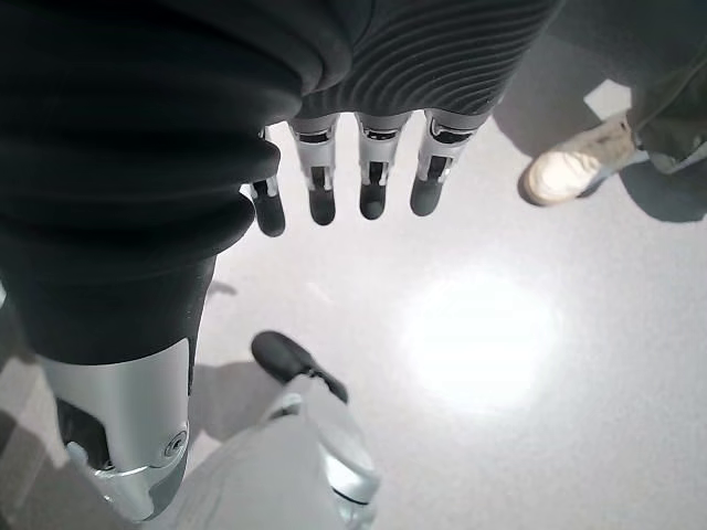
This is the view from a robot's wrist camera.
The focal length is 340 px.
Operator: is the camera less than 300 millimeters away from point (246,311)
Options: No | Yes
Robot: No
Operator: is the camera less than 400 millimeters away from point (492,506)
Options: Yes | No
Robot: No
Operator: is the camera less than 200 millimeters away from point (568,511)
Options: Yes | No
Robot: No
